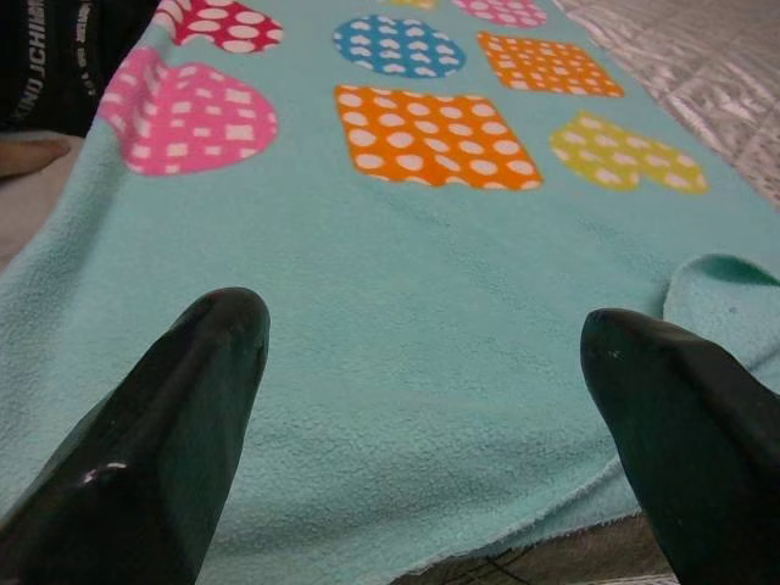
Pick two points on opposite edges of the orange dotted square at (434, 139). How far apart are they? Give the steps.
Real size ~ 13.5 cm
Endpoints: (345, 132), (522, 146)
Size in pixels = sqrt((522 - 345)**2 + (146 - 132)**2) = 178 px
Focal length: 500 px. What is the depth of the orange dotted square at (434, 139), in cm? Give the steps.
Depth = focal length * real size / size in pixels = 500 * 13.5 / 178 = 37.9 cm
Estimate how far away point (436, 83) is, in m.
0.439
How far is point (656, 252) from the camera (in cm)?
31.6
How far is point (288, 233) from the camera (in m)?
0.268
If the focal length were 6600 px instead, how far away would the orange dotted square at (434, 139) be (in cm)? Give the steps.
Depth = focal length * real size / size in pixels = 6600 * 13.5 / 178 = 500.6 cm
